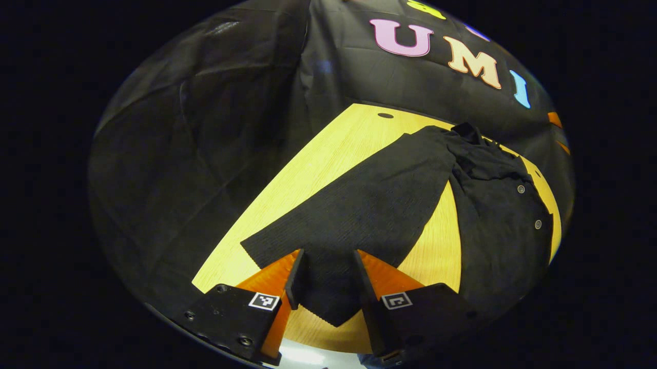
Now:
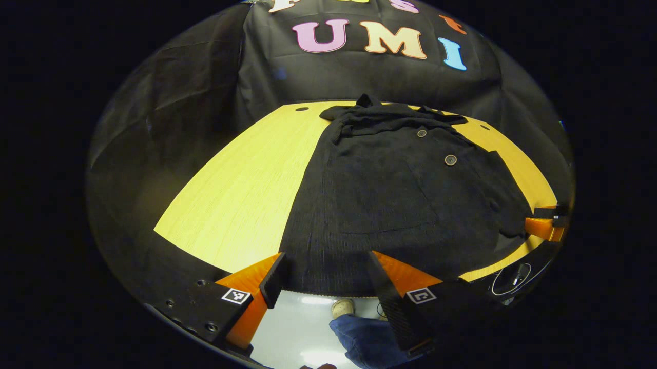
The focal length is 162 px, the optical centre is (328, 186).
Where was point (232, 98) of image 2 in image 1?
[290, 82]
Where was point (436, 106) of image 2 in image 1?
[499, 138]
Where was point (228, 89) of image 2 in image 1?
[287, 70]
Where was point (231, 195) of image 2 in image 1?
hidden
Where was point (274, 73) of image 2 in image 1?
[343, 64]
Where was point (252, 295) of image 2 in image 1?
on the gripper
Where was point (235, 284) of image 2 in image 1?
on the gripper
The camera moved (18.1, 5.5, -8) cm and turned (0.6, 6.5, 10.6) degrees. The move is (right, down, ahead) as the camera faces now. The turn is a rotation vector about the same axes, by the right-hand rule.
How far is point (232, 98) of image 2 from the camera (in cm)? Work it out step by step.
In image 1: (290, 82)
Lens distortion: too large to triangulate
Depth by eye ≈ 61.9 cm
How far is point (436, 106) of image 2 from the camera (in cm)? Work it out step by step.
In image 1: (499, 138)
Lens distortion: too large to triangulate
Depth by eye ≈ 62.4 cm
